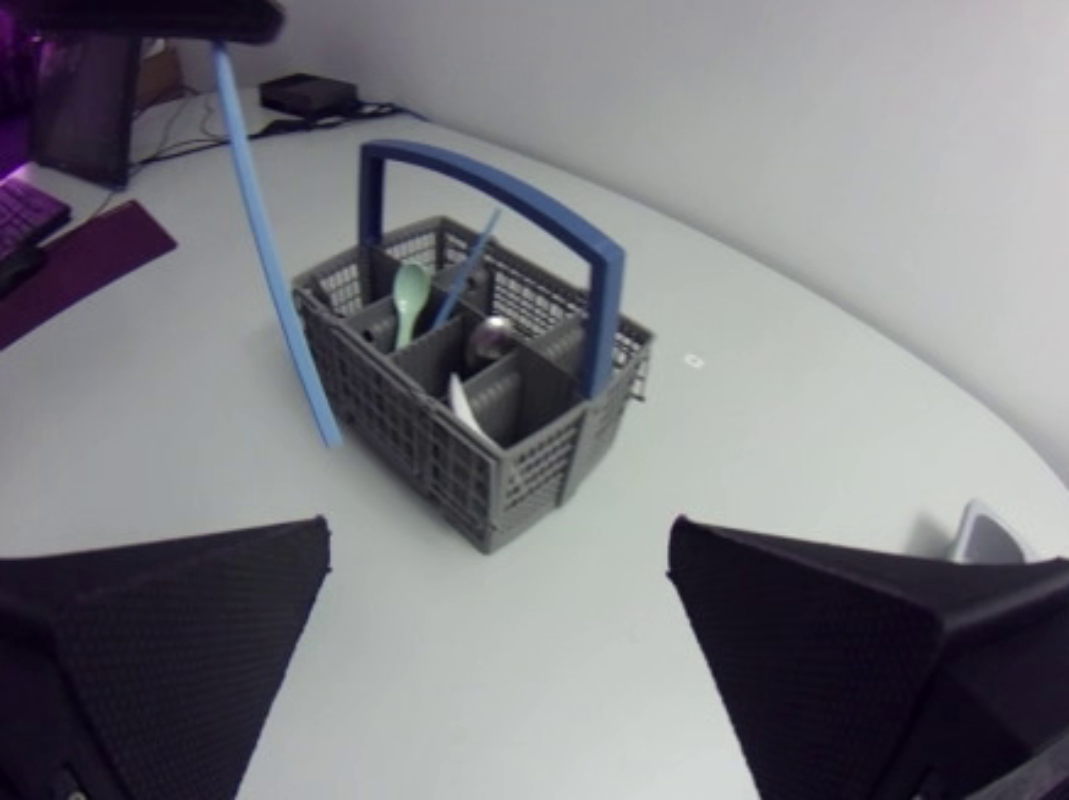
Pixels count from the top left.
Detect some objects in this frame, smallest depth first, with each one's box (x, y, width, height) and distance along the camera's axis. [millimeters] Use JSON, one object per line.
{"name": "gray cutlery basket", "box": [294, 142, 359, 411], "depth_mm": 286}
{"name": "green spoon", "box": [394, 262, 37, 88], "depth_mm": 379}
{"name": "black monitor", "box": [29, 32, 113, 156], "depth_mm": 713}

